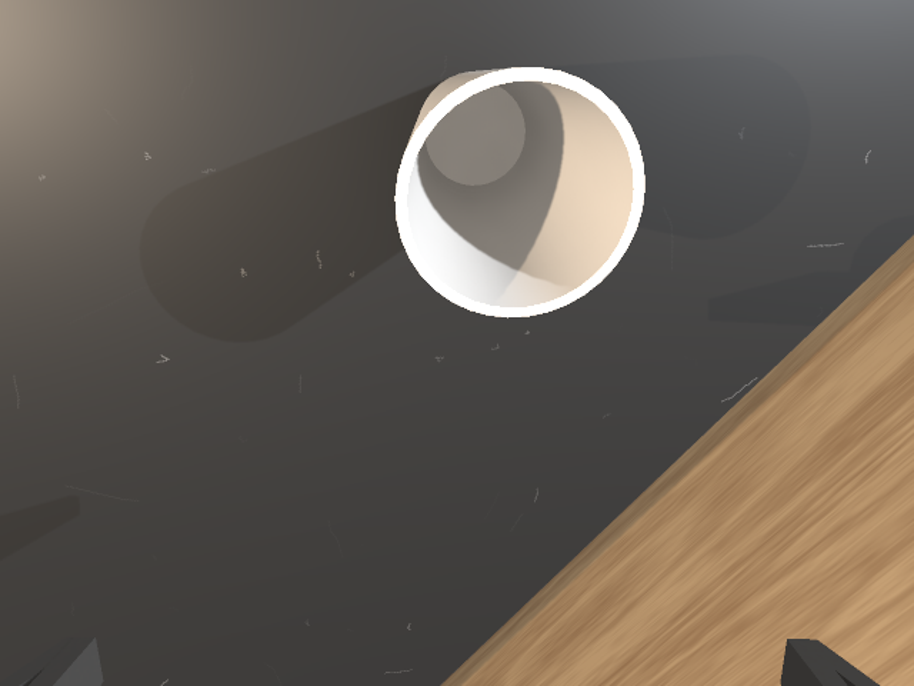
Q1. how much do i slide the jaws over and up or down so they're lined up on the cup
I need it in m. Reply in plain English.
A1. Before approaching the cup, the arm must first move 0.025 meters to the right and 0.065 meters up.

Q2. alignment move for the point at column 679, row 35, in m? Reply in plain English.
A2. To center the point at column 679, row 35 on the tool axis, the gripper moves 0.086 meters to the right and 0.123 meters up.

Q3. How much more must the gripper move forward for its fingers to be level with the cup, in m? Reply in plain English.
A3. Depth-wise, along the approach, the cup lies in front of the fingers by 0.166 meters.

